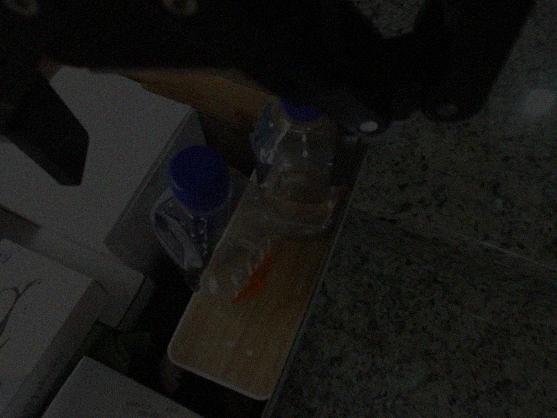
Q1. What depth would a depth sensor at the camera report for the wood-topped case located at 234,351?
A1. 14.3 inches

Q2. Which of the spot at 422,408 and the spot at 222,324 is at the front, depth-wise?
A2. the spot at 222,324

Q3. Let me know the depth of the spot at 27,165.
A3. 14.9 inches

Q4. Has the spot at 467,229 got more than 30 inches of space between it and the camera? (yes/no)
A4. no

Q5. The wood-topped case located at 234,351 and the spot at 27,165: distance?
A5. 9.1 inches

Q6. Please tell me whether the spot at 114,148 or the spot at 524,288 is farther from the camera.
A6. the spot at 524,288

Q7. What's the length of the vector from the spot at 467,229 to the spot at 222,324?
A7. 10.5 inches

